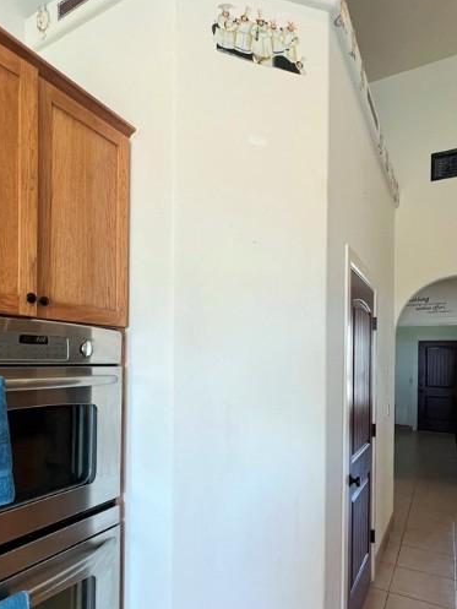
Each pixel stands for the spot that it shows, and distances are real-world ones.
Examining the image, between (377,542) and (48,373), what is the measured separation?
2.91 metres

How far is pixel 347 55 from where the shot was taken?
6.96ft

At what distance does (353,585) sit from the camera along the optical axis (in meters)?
2.07

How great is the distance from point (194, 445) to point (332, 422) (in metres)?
0.65

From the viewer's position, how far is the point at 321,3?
183cm

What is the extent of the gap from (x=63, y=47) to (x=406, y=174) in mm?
3276

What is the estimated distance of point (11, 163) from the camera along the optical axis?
1.23 meters

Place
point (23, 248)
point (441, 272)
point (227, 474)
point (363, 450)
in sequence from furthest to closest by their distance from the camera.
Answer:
1. point (441, 272)
2. point (363, 450)
3. point (227, 474)
4. point (23, 248)

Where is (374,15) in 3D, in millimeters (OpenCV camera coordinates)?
(1081, -2103, 3391)

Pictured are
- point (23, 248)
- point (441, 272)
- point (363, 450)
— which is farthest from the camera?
point (441, 272)

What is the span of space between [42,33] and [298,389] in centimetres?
198

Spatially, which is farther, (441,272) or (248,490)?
(441,272)

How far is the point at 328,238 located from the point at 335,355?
0.52 m

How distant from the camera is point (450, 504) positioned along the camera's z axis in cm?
425

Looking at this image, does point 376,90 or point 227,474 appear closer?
point 227,474

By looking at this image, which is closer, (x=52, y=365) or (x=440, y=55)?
(x=52, y=365)

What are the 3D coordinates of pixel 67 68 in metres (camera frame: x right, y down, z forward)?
(-0.71, -1.02, 1.95)

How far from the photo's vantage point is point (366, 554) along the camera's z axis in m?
2.47

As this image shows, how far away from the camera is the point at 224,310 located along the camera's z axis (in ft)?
5.05

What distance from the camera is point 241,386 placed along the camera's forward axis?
4.98 feet

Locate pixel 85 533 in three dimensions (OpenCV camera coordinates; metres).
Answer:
(-0.50, 0.80, 1.29)

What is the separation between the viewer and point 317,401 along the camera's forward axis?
1.62 m

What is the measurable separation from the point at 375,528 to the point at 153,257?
2.63 meters
